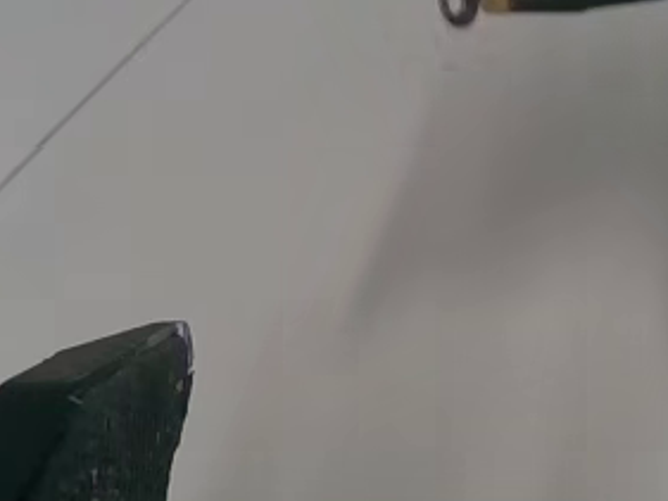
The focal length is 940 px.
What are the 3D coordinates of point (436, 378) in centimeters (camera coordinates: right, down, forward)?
(2.8, 3.5, 25.3)

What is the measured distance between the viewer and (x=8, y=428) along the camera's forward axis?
7.2 cm

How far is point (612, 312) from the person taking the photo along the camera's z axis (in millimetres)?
265

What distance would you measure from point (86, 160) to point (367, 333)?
0.134 m

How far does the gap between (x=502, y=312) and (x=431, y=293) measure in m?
0.022

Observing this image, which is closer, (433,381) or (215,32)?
(433,381)

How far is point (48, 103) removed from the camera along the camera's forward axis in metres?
0.379

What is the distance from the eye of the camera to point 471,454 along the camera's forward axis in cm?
23.4

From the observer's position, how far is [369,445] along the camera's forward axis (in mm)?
238

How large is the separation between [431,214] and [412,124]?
0.051 meters

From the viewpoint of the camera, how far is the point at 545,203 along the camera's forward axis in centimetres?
30.0

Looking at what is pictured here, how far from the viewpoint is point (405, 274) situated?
11.24 inches

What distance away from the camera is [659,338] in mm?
257

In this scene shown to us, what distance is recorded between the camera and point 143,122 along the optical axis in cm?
35.7

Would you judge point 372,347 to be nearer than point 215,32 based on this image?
Yes

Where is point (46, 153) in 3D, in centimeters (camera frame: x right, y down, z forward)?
(-10.2, -3.5, 34.8)

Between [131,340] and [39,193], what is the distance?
253 mm

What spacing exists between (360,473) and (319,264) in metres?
0.080

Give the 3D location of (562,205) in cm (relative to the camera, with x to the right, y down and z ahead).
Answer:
(7.5, -1.5, 29.9)

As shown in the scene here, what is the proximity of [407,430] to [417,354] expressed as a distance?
0.088 feet
